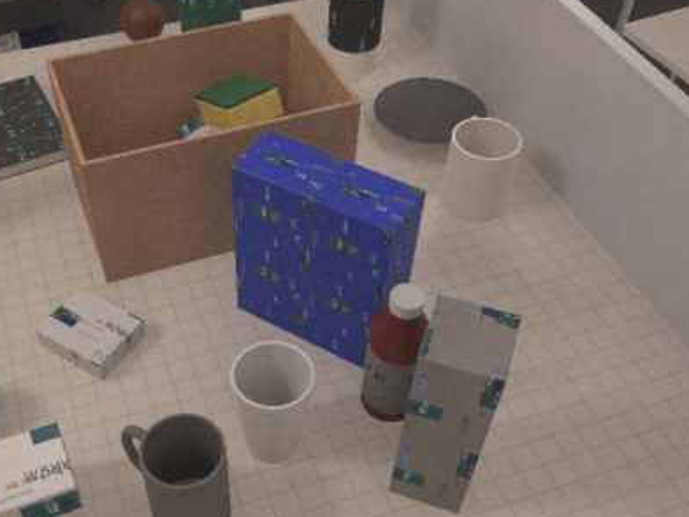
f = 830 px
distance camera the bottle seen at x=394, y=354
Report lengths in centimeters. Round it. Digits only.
74

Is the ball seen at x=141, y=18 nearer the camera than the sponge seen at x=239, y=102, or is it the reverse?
sponge

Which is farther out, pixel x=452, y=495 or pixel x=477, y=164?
pixel x=477, y=164

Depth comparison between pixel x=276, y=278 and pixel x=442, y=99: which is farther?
pixel x=442, y=99

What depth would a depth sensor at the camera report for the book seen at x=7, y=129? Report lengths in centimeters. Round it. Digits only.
107

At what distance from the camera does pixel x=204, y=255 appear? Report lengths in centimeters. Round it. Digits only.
95

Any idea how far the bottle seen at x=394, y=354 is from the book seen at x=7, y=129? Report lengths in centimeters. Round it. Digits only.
65

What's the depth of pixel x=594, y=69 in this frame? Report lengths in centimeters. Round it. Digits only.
95

